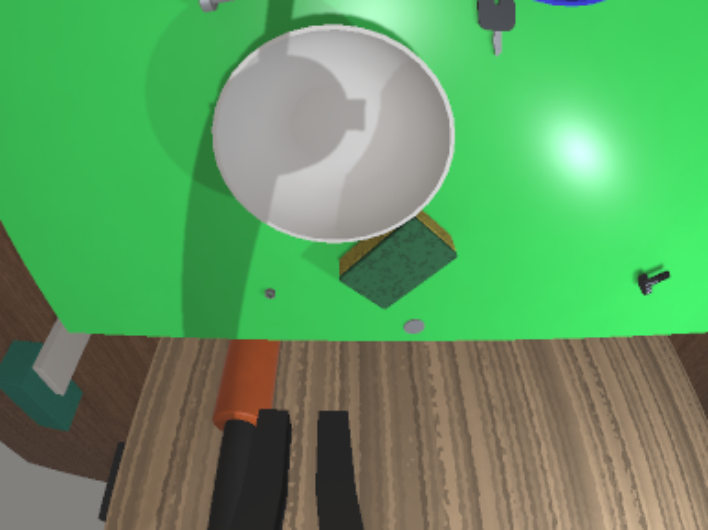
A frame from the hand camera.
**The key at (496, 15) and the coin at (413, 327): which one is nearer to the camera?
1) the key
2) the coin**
1) the key

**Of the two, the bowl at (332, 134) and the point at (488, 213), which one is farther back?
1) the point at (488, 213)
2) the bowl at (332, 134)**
1) the point at (488, 213)

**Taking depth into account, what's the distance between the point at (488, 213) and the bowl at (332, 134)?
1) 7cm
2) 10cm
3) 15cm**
3) 15cm

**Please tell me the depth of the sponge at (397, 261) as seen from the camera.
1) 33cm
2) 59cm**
1) 33cm

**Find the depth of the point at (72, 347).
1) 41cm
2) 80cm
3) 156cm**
3) 156cm

